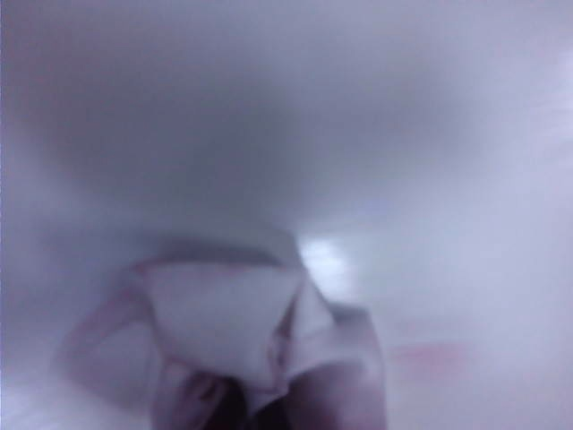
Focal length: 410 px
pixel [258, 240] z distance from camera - 0.107 m.
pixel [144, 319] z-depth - 0.111 m.
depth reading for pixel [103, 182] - 0.100 m.
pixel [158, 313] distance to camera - 0.109 m.
